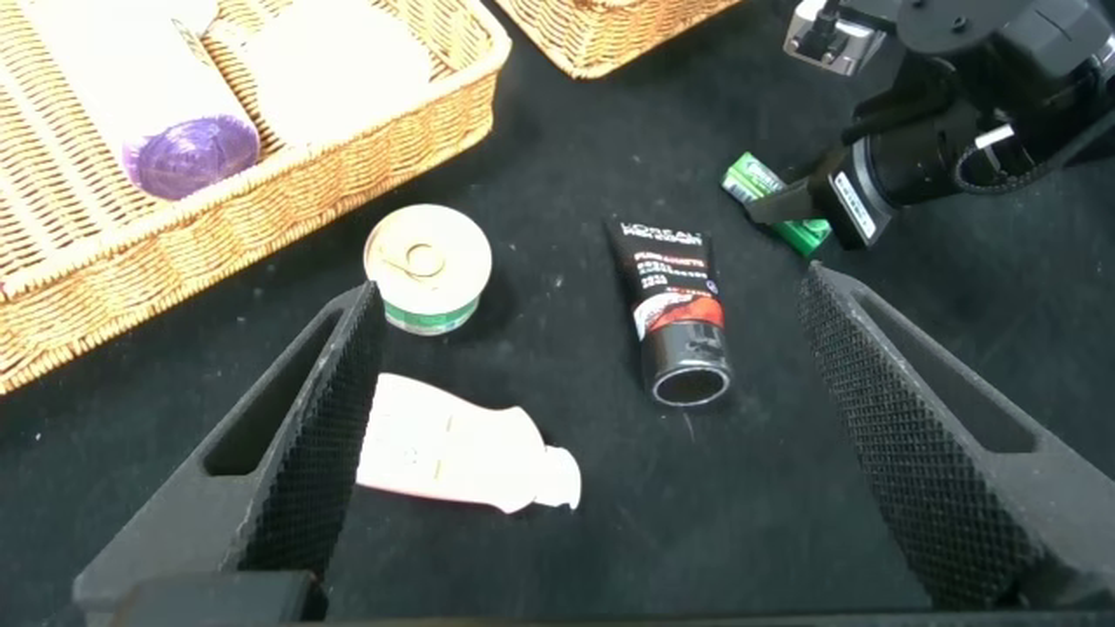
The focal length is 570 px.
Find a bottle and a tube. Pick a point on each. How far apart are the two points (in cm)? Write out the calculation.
Bottle: at (450, 451), depth ≈ 26.2 cm
Tube: at (664, 258), depth ≈ 33.9 cm
Difference across the image ≈ 15.1 cm
Depth difference = 33.9 - 26.2 = 7.7 cm
Total distance = √(difference across the image² + depth difference²) = √(15.1² + 7.7²) = 16.9 cm
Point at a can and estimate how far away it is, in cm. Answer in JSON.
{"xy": [427, 251], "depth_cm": 29.7}
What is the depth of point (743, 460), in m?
0.320
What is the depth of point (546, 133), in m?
0.395
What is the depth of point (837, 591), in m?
0.298
